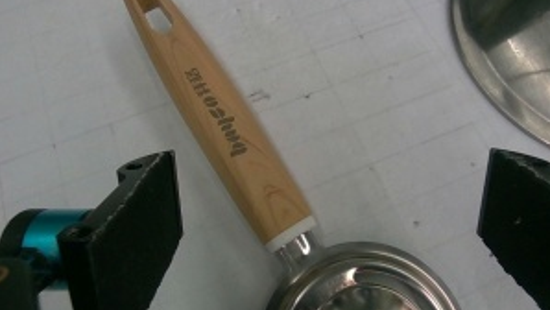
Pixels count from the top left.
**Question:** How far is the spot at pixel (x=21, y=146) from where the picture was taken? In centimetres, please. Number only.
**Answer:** 17.0

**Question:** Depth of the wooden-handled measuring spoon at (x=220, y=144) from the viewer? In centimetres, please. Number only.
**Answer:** 14.4

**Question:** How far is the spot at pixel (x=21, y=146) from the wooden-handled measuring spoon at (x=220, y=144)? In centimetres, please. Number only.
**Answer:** 9.0

